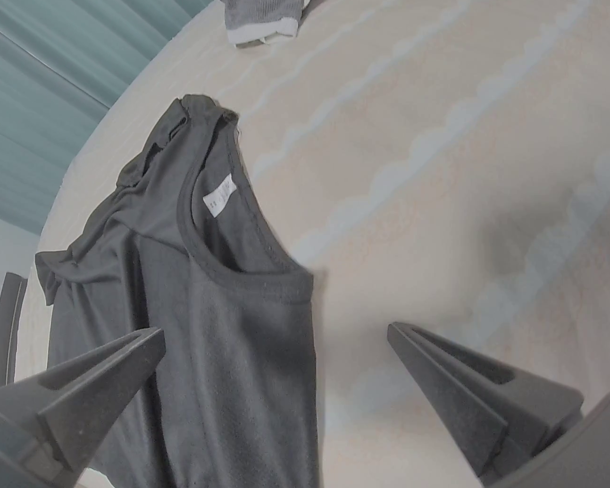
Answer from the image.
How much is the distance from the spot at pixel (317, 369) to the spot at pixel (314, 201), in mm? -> About 88 millimetres, straight-line.
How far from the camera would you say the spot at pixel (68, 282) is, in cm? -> That's 29.3 centimetres.
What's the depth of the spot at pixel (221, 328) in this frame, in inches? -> The spot at pixel (221, 328) sits about 5.3 inches away.
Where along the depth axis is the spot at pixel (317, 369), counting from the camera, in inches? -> 4.4 inches or so.
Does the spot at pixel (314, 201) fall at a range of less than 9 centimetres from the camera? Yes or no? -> No.
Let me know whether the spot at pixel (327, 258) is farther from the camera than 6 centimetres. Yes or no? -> Yes.
